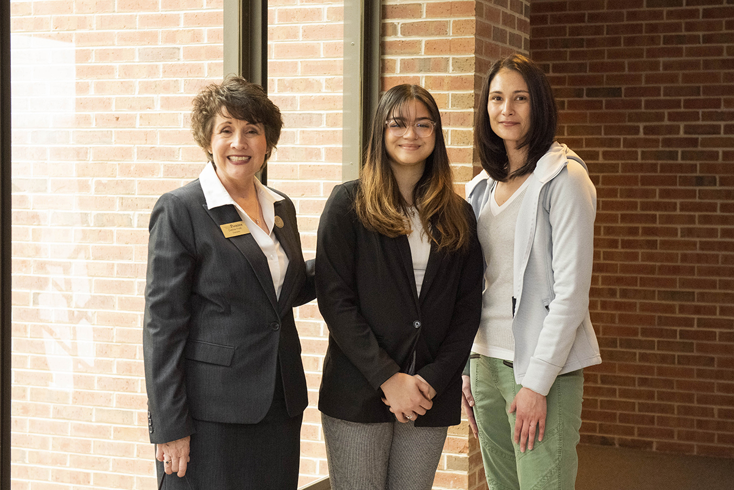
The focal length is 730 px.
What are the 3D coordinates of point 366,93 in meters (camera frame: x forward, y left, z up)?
(3.62, 0.00, 0.75)

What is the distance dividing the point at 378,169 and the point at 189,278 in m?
0.67

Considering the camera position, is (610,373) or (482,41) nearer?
(482,41)

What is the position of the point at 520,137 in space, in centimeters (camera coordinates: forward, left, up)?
(222, -47, 33)

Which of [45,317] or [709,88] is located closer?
[45,317]

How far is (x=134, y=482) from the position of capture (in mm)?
2348

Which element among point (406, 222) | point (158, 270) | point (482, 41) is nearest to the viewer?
point (158, 270)

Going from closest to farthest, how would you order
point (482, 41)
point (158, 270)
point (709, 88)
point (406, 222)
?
point (158, 270)
point (406, 222)
point (482, 41)
point (709, 88)

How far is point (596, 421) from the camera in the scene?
5055 millimetres

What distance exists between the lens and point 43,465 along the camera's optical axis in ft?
6.36

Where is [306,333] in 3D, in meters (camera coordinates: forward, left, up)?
(3.35, 0.28, -0.41)

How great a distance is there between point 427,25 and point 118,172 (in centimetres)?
184

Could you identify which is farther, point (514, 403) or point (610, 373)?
point (610, 373)

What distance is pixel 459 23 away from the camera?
3447mm

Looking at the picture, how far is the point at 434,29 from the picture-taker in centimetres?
351

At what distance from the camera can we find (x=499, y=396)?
7.31 ft

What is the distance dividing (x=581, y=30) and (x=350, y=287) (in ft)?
12.0

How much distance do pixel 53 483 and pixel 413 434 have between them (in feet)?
3.35

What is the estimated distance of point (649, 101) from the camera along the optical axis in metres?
4.89

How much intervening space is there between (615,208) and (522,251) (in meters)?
3.15

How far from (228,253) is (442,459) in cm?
200

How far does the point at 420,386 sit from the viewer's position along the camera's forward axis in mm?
2092

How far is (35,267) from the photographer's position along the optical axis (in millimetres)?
1910
